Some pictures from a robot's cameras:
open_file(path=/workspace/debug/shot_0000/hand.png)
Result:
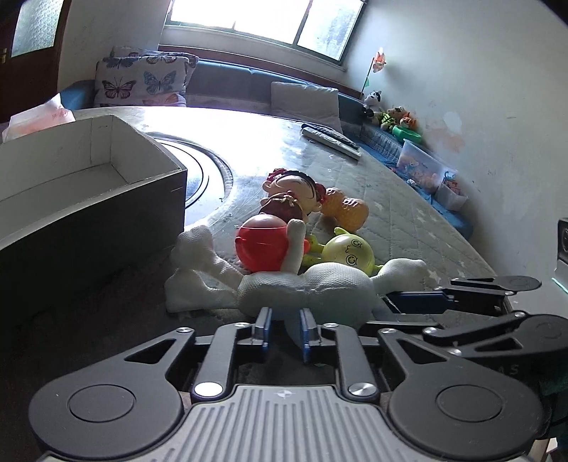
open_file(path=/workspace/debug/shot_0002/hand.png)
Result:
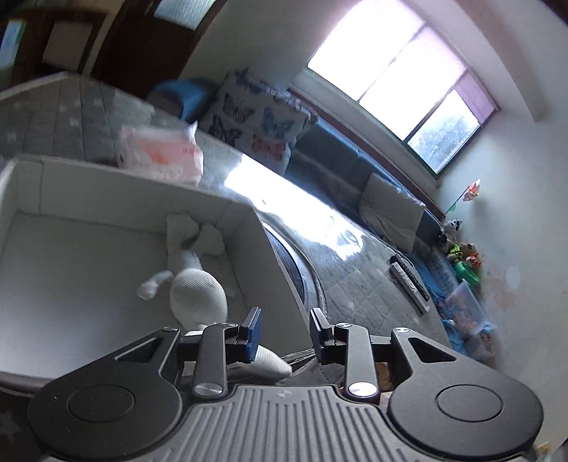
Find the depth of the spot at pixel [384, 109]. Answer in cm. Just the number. 237.9
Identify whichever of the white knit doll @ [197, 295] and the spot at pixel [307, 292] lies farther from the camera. spot at pixel [307, 292]
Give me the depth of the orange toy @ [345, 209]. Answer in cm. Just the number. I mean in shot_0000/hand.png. 30.3
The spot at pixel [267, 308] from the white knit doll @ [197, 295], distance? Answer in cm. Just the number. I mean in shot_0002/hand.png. 8.1
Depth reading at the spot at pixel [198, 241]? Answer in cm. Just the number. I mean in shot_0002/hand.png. 28.4
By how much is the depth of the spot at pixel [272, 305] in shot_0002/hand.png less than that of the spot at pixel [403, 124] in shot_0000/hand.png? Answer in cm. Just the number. 171.2
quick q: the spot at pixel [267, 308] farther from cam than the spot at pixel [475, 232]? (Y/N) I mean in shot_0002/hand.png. N
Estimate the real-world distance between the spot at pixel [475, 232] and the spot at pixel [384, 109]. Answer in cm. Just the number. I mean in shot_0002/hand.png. 156.5
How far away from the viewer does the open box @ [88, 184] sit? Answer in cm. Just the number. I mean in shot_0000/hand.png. 23.4
